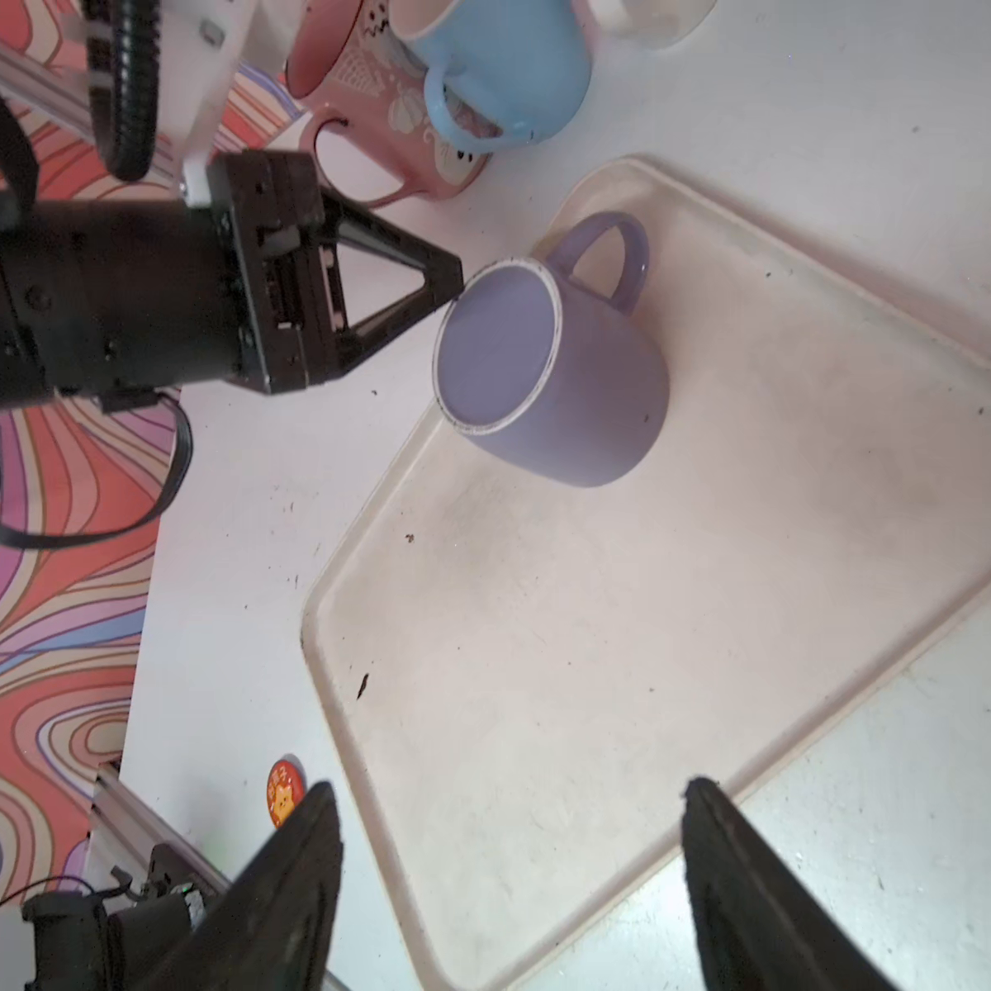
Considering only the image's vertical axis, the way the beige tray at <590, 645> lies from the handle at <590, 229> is down.
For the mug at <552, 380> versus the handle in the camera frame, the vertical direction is down.
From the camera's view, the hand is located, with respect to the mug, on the left.
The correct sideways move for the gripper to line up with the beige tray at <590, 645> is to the right.
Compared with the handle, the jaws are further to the left in the image.
